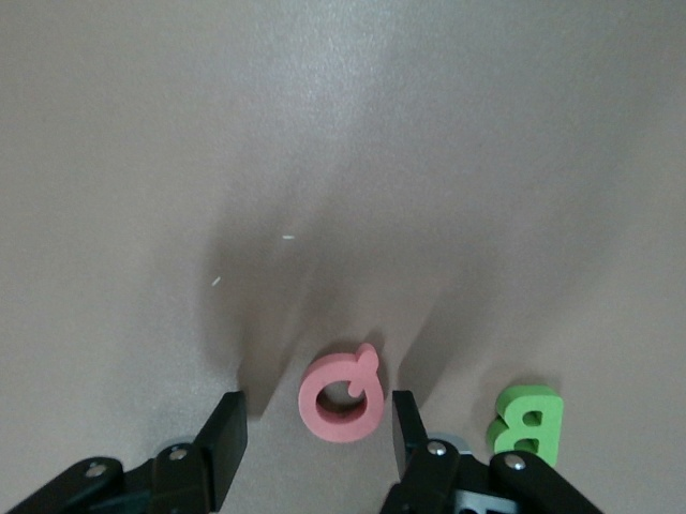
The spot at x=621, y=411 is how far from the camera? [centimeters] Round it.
Around 16 cm.
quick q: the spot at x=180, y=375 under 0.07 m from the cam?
No.
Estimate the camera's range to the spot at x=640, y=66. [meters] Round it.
Around 0.14 m.
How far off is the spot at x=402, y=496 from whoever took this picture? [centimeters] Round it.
Around 9 cm.
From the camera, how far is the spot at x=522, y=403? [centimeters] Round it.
Around 16 cm.
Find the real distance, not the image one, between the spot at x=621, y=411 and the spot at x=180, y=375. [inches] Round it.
Around 7 in.
